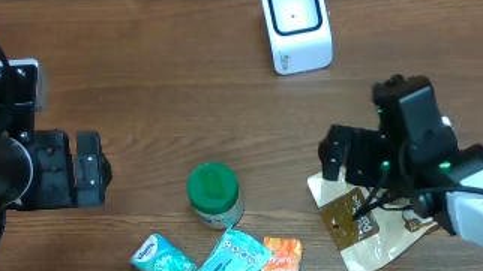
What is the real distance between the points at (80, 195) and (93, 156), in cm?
3.6
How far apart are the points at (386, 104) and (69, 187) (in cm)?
31.5
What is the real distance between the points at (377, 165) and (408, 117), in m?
0.119
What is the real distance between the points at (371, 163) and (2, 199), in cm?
41.1
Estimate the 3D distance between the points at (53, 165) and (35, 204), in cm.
3.7
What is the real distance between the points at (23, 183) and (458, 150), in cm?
41.0
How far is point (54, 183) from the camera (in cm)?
58.4
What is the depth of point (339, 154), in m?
0.811
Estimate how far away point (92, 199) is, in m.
0.606
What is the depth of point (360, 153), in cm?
79.8
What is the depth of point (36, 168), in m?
0.571
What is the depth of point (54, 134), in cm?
58.3
